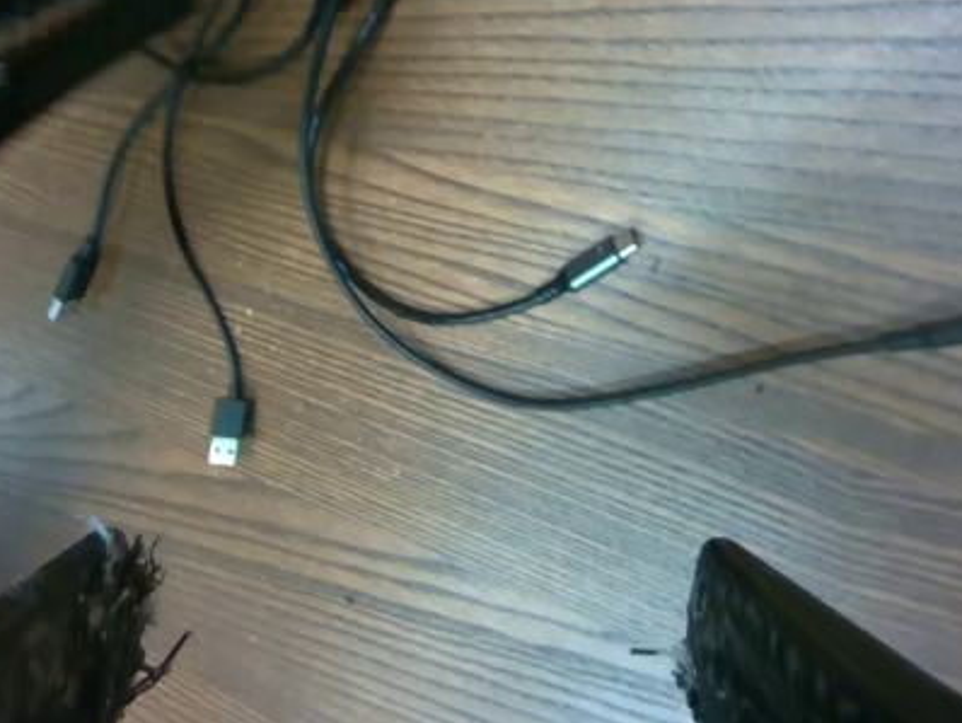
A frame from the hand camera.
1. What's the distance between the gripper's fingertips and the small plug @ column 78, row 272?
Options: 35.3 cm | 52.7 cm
35.3 cm
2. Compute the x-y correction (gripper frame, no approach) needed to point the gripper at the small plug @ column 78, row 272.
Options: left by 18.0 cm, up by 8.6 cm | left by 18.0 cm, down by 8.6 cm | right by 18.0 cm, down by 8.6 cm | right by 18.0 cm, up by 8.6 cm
left by 18.0 cm, down by 8.6 cm
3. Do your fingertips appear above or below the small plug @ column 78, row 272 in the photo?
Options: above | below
below
